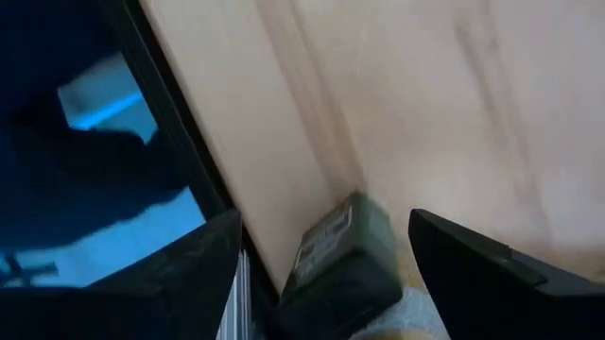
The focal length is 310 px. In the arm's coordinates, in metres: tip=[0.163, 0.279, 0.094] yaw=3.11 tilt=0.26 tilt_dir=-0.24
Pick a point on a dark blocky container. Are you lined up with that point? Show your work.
Dark blocky container: at (342, 257)
Where the gripper would land: (354, 155)
Gap right in the picture ≈ 0.003 m
Gap up in the picture ≈ -0.027 m
Picture right, in the arm's axes = (cos(yaw), sin(yaw)) = (cos(3.11), sin(3.11)) = (-1.000, 0.032)
Picture up, in the arm's axes = (-sin(yaw), cos(yaw)) = (-0.032, -1.000)
Move = gap right * picture right + gap up * picture up = 0.003 * (-1.000, 0.032) + (-0.027) * (-0.032, -1.000) = (-0.002, 0.027) m
Target = tip + move = (0.163, 0.279) + (-0.002, 0.027) = (0.161, 0.306) m
Length of the move = sqrt((-0.002)^2 + 0.027^2) = 0.027 m
Lined up (within 0.02 m)? 0.027 >= 0.02, so no
